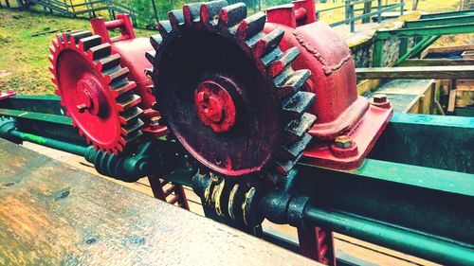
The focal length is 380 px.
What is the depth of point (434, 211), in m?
0.719
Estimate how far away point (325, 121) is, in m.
0.858
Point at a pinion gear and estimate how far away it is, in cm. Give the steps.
Position in the image: (96, 90)
Opposite edges: (65, 33), (124, 147)
Apparent span = √((124 - 65)² + (147 - 33)²) = 128 px
Real span ≈ 35.3 cm
Depth = focal length · real span / apparent span = 380 · 35.3 / 128 = 104.8 cm
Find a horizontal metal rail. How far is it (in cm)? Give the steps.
Position in the image: (49, 142)
Opposite edges: (9, 132), (86, 151)
Apparent span = √((86 - 9)² + (151 - 132)²) = 79 px
Real span ≈ 30.2 cm
Depth = focal length · real span / apparent span = 380 · 30.2 / 79 = 145.3 cm
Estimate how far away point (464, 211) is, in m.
0.693
